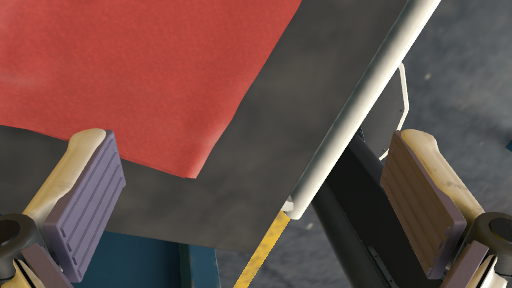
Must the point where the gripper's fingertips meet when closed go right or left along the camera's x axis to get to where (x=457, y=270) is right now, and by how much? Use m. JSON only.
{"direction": "right", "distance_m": 0.045}

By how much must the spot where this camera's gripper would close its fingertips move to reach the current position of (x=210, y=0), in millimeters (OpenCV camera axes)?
(-26, -88, 80)

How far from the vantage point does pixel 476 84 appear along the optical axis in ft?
4.69

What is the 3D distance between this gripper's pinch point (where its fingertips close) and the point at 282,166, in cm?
16.2

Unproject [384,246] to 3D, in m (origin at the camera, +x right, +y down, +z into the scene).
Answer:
(0.265, 0.211, 0.769)

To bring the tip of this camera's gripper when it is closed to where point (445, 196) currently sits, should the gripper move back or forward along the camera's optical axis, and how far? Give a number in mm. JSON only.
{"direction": "back", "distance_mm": 34}

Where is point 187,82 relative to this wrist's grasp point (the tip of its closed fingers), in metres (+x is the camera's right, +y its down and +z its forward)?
(-0.043, -0.044, 0.103)

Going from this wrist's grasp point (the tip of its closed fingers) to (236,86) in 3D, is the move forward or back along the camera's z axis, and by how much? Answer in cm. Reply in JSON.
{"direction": "forward", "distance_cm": 11.1}

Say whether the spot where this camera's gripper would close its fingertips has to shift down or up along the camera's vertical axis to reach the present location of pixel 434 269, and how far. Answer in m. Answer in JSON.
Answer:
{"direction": "down", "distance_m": 0.031}

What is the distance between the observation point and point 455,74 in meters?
1.38

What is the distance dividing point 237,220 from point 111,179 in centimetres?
20.1

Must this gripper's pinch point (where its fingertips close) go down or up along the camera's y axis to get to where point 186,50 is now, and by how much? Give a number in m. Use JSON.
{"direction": "up", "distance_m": 0.062}

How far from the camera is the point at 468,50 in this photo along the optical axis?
133.9 cm

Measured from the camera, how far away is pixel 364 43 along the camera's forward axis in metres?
0.25

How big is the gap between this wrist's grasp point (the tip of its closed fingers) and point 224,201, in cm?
17.4

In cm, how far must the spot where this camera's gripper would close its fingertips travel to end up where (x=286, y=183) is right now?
17.4

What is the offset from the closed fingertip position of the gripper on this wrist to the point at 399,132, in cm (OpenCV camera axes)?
(5.0, -0.8, -0.7)

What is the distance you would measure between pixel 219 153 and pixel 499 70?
4.962 feet

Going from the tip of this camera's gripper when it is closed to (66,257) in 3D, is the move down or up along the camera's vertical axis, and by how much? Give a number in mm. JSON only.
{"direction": "down", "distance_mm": 26}
